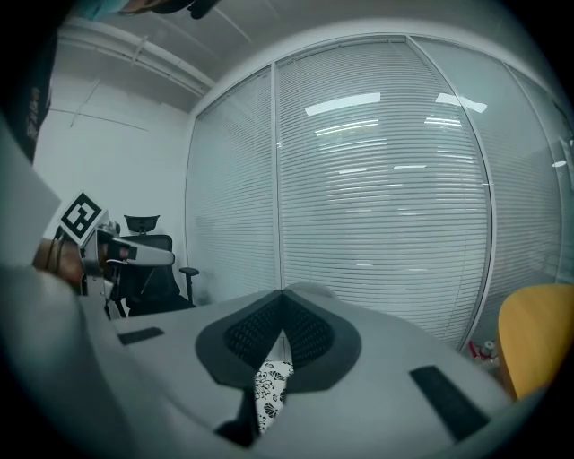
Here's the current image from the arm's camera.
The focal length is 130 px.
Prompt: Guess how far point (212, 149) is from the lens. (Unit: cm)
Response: 106.7 cm

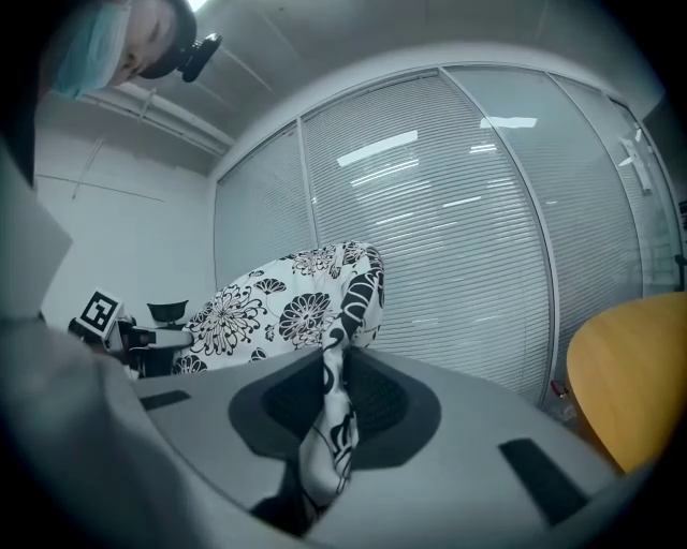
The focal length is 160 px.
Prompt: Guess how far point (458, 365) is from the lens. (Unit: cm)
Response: 48.9 cm

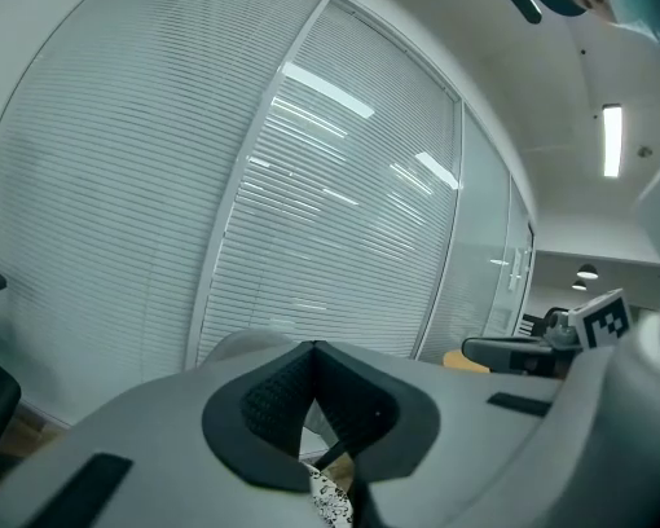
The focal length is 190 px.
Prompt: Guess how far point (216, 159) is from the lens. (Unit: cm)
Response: 48.0 cm

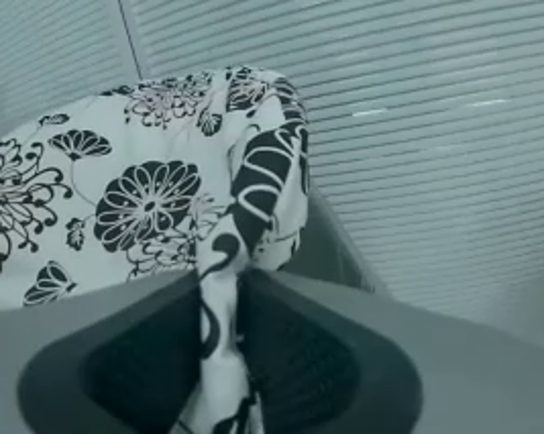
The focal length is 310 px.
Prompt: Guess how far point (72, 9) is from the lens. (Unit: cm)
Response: 42.7 cm

